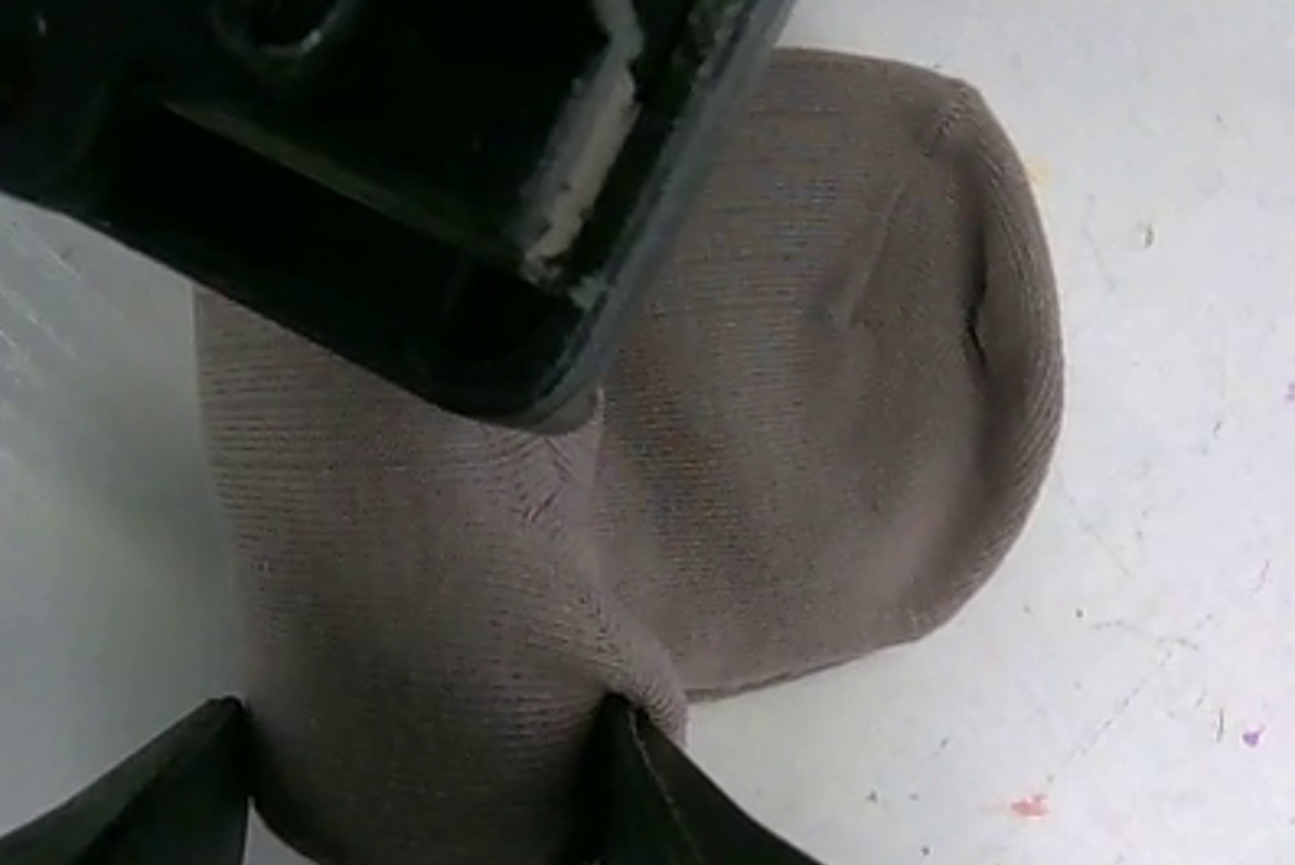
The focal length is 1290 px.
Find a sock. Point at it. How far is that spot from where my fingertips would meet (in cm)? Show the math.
Where the fingertips would meet: at (417, 740), depth ≈ 14.9 cm
Sock: at (804, 471), depth ≈ 16.8 cm
Forward = object depth − fingertip depth = 16.8 − 14.9 = 1.9 cm
Right of the fingertips ≈ 5.0 cm
Down from the fingertips ≈ -3.3 cm
Distance = √(forward² + right² + down²) = √(1.9² + 5.0² + (-3.3)²) = 6.3 cm
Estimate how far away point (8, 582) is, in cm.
15.5
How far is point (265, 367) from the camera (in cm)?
13.5
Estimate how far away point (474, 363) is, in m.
0.061
